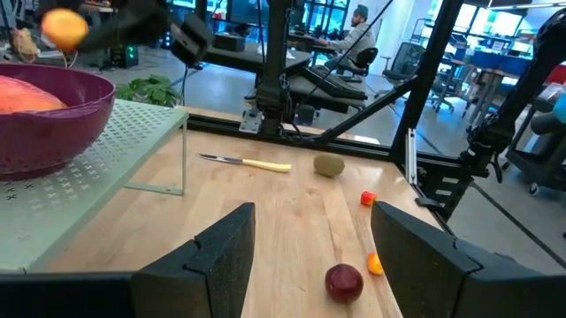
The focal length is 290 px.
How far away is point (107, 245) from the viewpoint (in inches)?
14.97

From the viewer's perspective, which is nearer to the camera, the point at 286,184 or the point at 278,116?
the point at 286,184

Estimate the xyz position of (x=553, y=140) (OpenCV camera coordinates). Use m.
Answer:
(2.958, -0.230, 3.126)

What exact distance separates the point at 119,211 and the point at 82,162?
197mm

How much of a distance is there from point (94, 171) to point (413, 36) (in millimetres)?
5322

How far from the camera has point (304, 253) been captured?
43.2 centimetres

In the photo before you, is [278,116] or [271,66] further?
[278,116]

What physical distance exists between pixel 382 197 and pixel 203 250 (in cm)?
60.8

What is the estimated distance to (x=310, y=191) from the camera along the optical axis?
1.959ft

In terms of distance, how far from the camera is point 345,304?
36.3 centimetres

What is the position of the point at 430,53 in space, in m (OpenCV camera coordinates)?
(0.353, -0.264, 0.691)

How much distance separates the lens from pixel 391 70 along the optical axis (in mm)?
4890

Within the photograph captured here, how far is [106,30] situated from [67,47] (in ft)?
0.11

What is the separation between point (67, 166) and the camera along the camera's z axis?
26.4 centimetres

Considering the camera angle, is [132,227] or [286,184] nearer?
[132,227]

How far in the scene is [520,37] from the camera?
4.36 m

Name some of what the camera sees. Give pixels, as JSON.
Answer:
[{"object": "person", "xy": [354, 32]}]

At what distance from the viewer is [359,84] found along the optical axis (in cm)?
139.8
